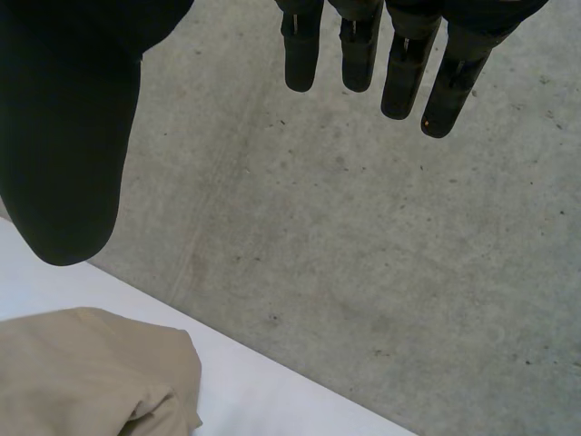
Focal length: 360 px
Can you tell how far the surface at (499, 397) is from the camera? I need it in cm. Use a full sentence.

Measured from the camera, the surface at (499, 397) is 62.2 centimeters away.

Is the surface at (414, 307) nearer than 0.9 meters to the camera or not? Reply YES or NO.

YES

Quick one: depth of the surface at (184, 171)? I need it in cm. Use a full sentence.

Relative to the camera, the surface at (184, 171) sits at a depth of 71.0 centimeters.

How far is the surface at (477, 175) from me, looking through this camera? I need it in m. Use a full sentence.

The surface at (477, 175) appears at a camera distance of 0.612 meters.

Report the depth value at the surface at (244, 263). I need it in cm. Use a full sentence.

The surface at (244, 263) appears at a camera distance of 69.7 centimeters.

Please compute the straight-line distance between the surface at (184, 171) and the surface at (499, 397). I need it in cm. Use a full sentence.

The actual distance between the surface at (184, 171) and the surface at (499, 397) is close to 71.2 centimeters.

